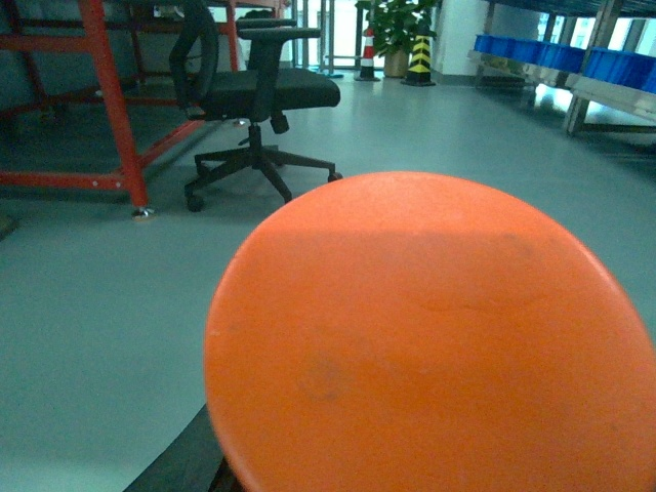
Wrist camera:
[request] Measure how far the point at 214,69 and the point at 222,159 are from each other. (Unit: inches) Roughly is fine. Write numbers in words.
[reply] nineteen inches
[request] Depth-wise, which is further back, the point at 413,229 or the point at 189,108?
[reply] the point at 189,108
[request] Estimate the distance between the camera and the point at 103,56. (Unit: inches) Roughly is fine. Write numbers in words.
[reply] forty-six inches
